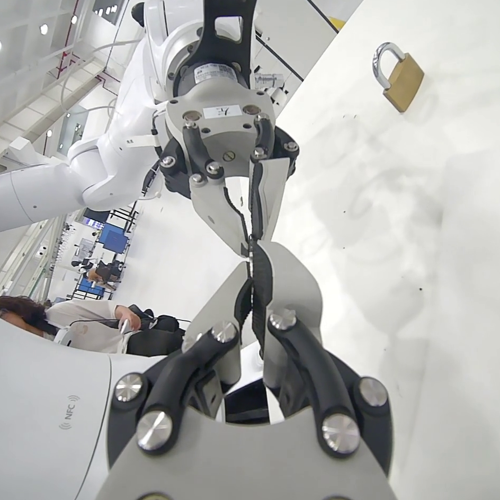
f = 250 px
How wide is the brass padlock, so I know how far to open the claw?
43 millimetres
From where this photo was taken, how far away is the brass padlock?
242 millimetres
